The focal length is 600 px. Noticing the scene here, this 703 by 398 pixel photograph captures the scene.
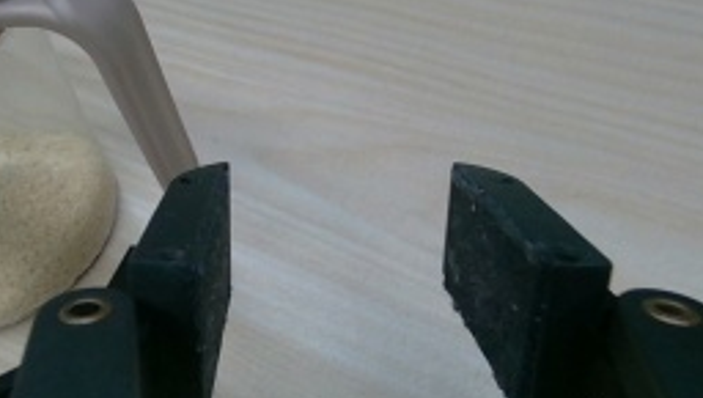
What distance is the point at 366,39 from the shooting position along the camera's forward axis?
23.7 centimetres

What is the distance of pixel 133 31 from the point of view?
0.374ft

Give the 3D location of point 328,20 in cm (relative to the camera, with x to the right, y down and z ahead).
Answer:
(-1.0, -7.4, 24.4)

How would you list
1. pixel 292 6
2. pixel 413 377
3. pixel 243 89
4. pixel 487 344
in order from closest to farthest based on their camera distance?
pixel 487 344 < pixel 413 377 < pixel 243 89 < pixel 292 6

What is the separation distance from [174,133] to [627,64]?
0.568 feet

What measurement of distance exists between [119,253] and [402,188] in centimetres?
9.0

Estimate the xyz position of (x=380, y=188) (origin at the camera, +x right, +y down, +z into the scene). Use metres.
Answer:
(0.009, -0.004, 0.192)

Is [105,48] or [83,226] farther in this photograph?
[83,226]

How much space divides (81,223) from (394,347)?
0.308ft

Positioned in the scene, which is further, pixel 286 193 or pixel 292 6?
pixel 292 6

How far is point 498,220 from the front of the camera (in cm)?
8.6

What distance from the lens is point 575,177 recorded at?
0.195 meters

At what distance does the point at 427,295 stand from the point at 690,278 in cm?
7.2

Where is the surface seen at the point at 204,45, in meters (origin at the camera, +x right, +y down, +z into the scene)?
(-0.060, -0.062, 0.234)

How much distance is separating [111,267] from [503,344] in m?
0.126

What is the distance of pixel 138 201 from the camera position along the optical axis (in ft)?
0.615

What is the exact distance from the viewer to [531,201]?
0.297 ft

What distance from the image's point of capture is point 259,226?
182mm

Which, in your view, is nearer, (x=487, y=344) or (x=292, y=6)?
(x=487, y=344)

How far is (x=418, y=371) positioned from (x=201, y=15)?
0.173 m

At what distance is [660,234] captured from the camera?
0.183 meters

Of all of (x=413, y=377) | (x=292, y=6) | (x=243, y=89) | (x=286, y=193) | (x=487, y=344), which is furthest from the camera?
(x=292, y=6)

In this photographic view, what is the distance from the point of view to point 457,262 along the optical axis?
0.104 meters
